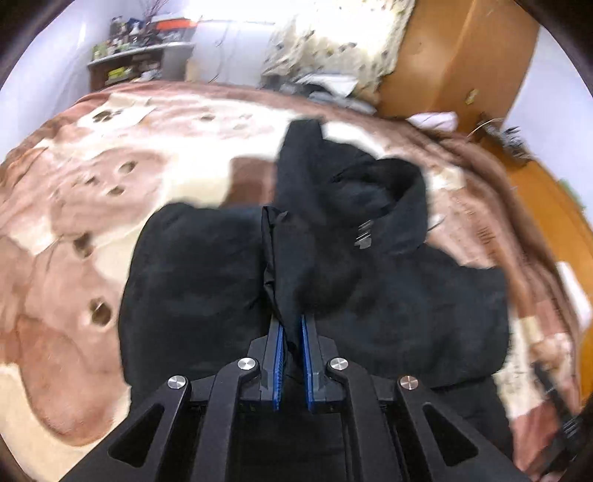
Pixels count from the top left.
The distance from the camera to the surface at (218,342) comes out to 14.8cm.
From the viewpoint of this photo, the surface at (212,275) is 16.1cm away.
In this image, the depth of the surface at (202,332) is roughly 14.7cm.
Straight-line distance, the surface at (413,125) to the surface at (218,342): 113.8cm.
